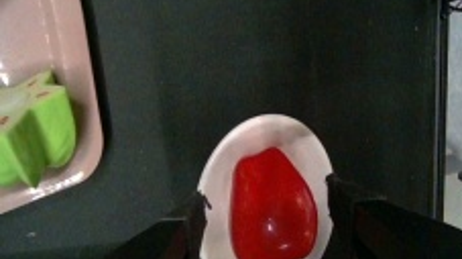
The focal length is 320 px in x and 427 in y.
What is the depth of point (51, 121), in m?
0.146
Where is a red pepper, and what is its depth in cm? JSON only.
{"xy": [271, 206], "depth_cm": 17.2}
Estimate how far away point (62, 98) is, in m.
0.147
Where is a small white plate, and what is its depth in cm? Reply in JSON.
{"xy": [306, 143], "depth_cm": 21.1}
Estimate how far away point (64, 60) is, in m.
0.159
